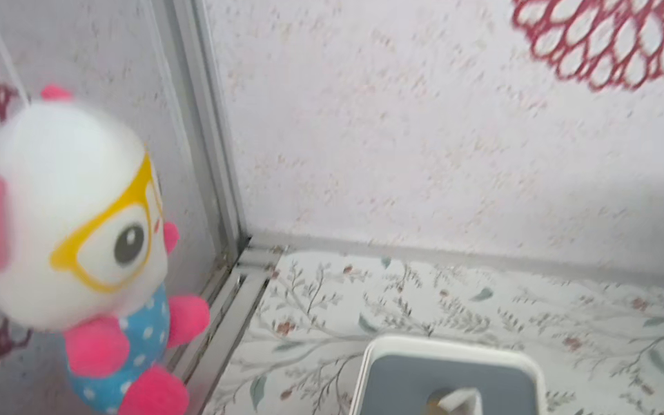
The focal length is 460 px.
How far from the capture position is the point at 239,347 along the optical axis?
1.323 feet

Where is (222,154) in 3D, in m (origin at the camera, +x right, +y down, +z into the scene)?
(-0.109, -0.049, 0.508)

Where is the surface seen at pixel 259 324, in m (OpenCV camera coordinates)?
(-0.063, 0.100, 0.422)

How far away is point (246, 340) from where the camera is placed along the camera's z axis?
0.408 m

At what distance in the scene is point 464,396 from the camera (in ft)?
0.840

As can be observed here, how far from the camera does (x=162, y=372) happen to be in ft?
1.076

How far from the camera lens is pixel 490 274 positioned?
17.60 inches

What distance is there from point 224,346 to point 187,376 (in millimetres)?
39

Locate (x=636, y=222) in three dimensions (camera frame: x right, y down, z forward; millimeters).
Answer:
(311, 14, 434)

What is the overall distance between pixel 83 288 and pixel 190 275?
9.08 inches

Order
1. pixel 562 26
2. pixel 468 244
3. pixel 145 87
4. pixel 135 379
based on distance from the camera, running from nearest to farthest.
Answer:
pixel 135 379, pixel 562 26, pixel 145 87, pixel 468 244

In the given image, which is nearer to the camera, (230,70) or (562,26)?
(562,26)

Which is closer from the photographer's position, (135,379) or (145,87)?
(135,379)

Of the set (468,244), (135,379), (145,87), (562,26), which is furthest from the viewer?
(468,244)

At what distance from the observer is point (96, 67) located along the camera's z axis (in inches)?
14.69

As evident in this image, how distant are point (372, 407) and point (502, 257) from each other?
0.267m

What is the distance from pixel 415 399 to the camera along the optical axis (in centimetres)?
28.1

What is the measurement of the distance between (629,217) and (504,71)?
0.638ft

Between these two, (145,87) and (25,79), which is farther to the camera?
(145,87)

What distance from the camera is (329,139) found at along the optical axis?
482mm

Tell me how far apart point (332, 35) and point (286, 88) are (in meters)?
0.068

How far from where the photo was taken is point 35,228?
232 millimetres
